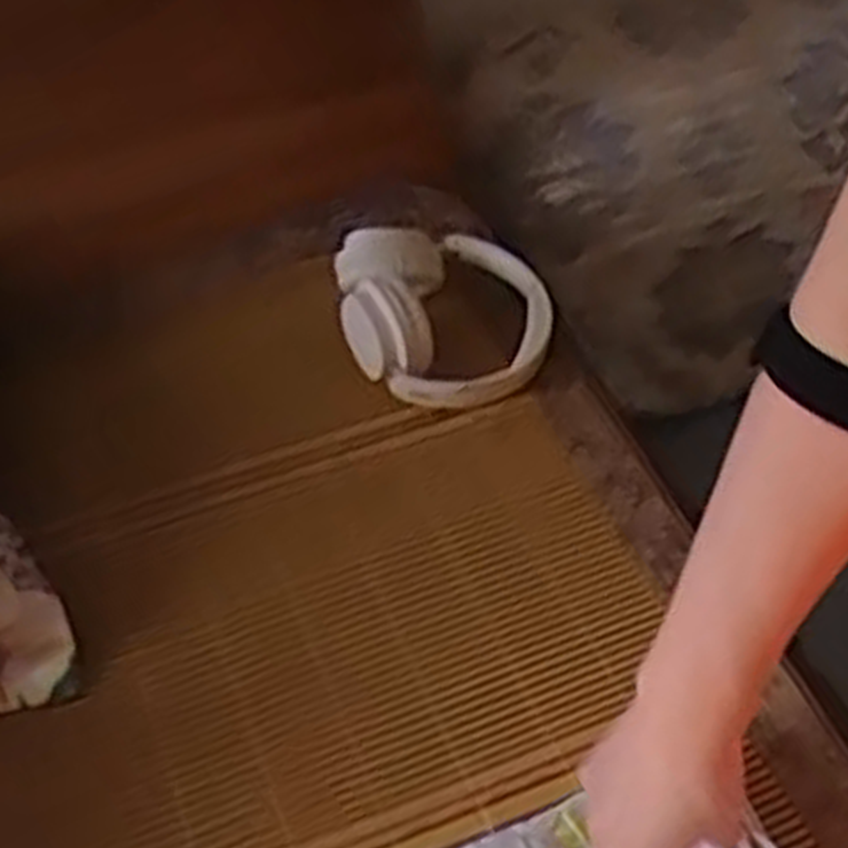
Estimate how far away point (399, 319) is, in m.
1.010
